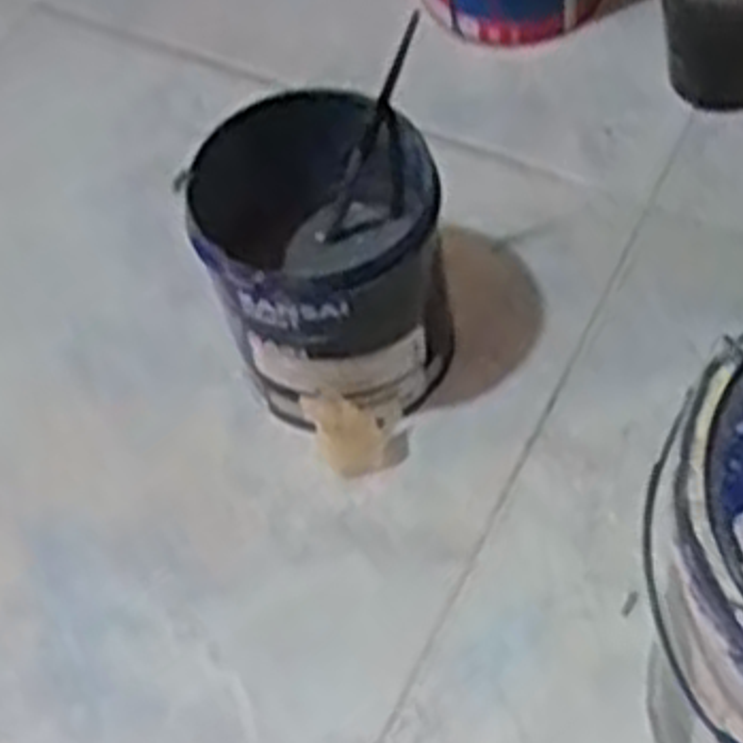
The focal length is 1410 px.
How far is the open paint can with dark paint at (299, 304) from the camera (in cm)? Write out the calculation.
Opposite edges: (244, 107), (398, 460)
Real size ≈ 18.0 cm
Apparent size = √((398 - 244)² + (460 - 107)²) = 385 px
Distance = focal length · real size / apparent size = 1410 · 18.0 / 385 = 65.9 cm
